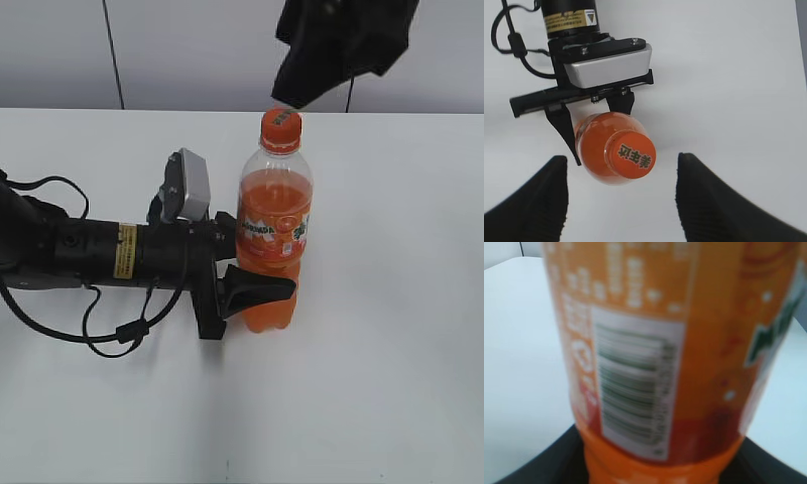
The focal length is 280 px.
Please estimate the fingertips' distance from the cap @ 631,152. (in centimeters) Return JSON.
Answer: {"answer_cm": 5.3}
